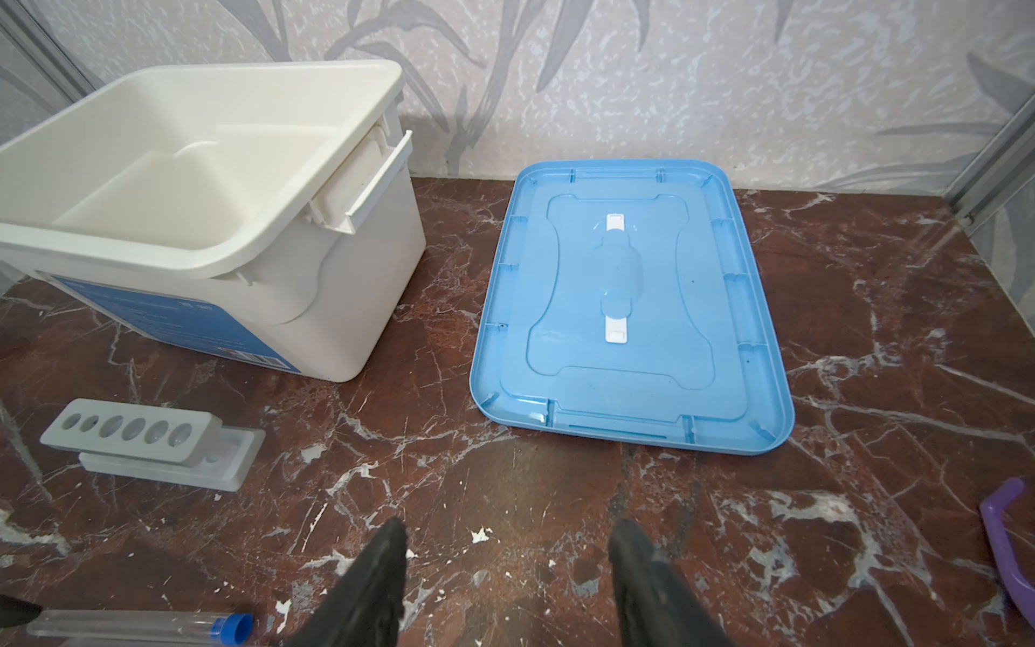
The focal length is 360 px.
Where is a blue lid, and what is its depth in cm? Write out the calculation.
Location: (627, 338)
Endpoints: (490, 280), (769, 314)
Apparent span = √((769 - 490)² + (314 - 280)²) = 281 px
True span ≈ 25.4 cm
Distance from the camera = focal length × true span / apparent span = 360 × 25.4 / 281 = 32.5 cm
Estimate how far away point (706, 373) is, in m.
0.299
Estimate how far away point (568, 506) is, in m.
0.263
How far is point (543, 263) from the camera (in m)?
0.390
